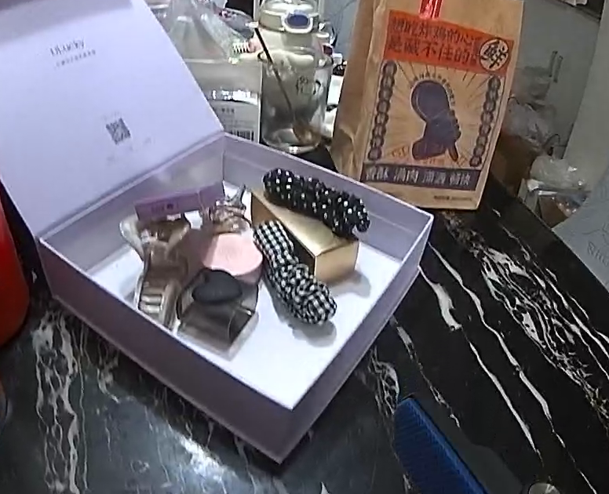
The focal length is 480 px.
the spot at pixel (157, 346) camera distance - 28.4 cm
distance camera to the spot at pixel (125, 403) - 28.7 cm
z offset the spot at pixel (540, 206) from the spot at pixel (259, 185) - 117.2 cm
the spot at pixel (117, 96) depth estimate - 38.1 cm
